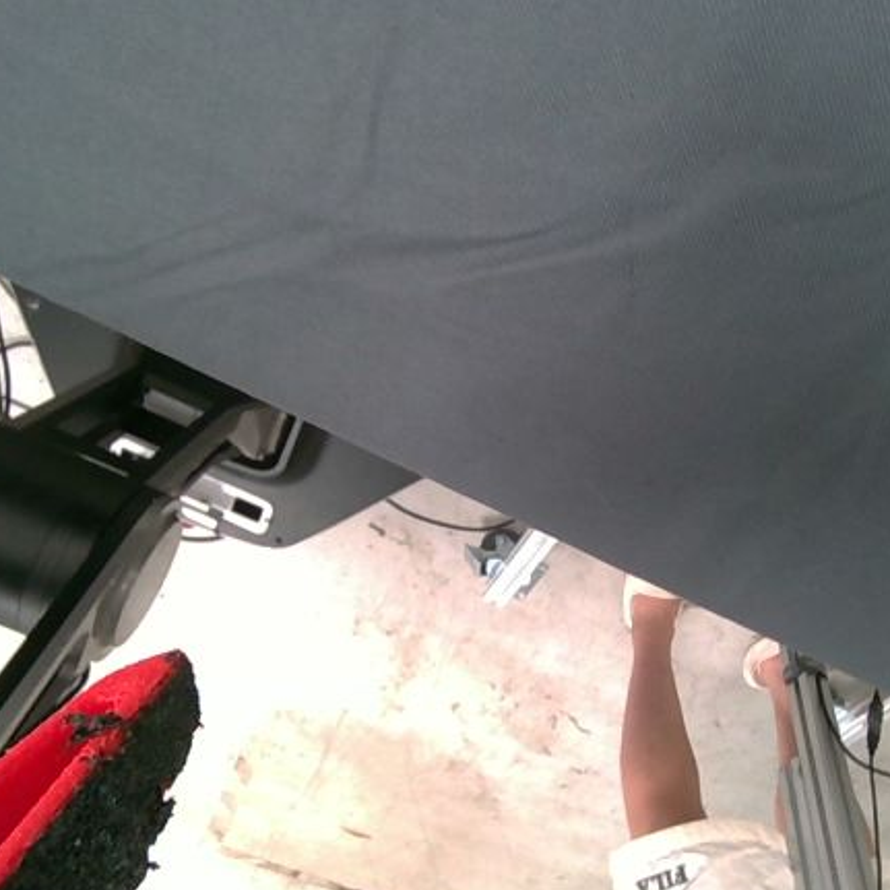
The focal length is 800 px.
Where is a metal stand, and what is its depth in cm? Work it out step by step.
Location: (829, 835)
Edges: (790, 821), (860, 810)
Span in the image = √((860 − 790)² + (821 − 810)²) = 71 px
Real span ≈ 8.1 cm
Depth = focal length × real span ÷ span in the image = 800 × 8.1 ÷ 71 = 91.3 cm
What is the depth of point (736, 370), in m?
0.230
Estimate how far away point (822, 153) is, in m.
0.195
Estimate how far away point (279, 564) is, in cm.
155.6
